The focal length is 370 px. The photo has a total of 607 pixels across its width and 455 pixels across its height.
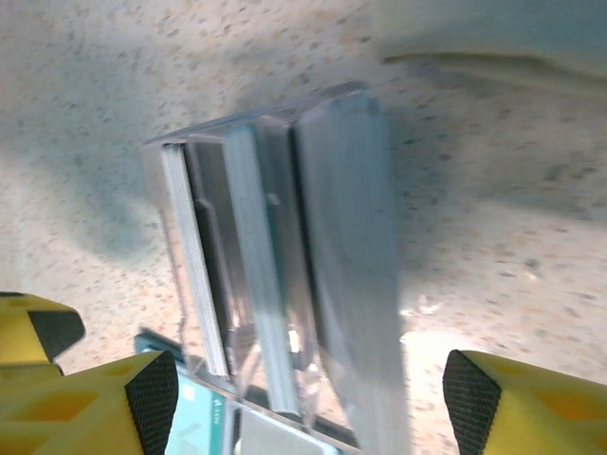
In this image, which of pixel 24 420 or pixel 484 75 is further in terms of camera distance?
pixel 484 75

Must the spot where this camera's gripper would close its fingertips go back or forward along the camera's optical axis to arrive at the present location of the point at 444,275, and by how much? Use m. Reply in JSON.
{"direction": "forward", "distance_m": 0.052}

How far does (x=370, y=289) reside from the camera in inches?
3.40

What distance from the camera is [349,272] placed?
0.088 metres

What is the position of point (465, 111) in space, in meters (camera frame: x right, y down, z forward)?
(0.056, -0.042, 0.128)

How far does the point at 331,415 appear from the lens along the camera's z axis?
7.44 inches

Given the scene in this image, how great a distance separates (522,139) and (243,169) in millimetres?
92

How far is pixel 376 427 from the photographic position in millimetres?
93

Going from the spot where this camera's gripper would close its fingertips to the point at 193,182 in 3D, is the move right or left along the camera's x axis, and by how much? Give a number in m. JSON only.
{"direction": "left", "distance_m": 0.039}

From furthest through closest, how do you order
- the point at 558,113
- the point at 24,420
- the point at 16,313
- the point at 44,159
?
the point at 44,159, the point at 16,313, the point at 558,113, the point at 24,420

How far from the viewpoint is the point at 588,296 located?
0.124 meters

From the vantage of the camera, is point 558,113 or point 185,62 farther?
point 185,62

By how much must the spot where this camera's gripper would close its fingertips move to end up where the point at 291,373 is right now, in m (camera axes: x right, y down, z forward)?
(-0.005, 0.008, 0.018)

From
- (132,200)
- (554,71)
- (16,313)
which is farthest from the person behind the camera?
(132,200)

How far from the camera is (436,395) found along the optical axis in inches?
6.27

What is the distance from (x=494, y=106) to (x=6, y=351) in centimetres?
23.3

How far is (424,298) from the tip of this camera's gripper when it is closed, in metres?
0.075

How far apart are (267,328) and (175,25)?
15.2 centimetres

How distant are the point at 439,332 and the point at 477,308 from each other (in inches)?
0.74

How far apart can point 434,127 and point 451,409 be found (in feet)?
0.304

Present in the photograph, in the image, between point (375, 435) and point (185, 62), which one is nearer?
point (375, 435)

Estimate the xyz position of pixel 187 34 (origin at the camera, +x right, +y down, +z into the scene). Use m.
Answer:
(-0.055, -0.093, 0.173)

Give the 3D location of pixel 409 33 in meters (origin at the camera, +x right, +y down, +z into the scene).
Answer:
(0.026, -0.049, 0.090)

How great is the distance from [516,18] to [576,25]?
1.2 centimetres

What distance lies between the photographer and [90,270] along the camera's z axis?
259 mm

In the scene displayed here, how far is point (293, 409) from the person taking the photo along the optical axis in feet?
0.371

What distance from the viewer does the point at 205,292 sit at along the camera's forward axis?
0.132 meters
